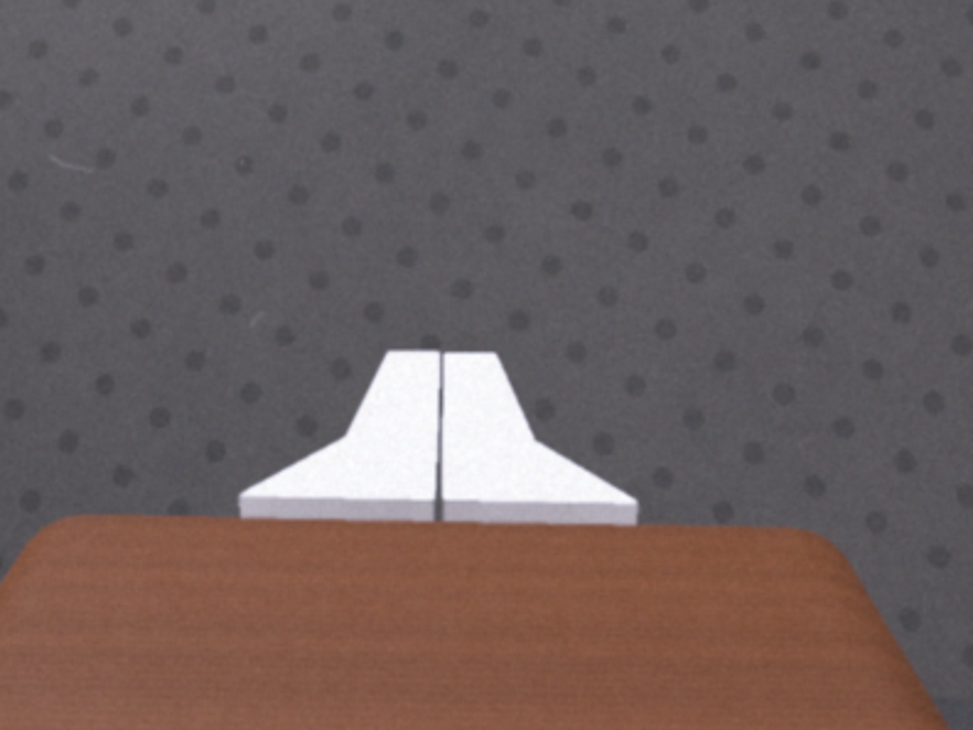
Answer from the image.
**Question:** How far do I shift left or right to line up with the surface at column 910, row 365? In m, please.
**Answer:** Relative to the jaws, the side-to-side position of the surface at column 910, row 365 is 0.122 meters to the right.

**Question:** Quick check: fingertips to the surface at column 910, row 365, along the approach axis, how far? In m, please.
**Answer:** Measured along the approach axis, the fingertips are short of the surface at column 910, row 365 by 0.162 meters.

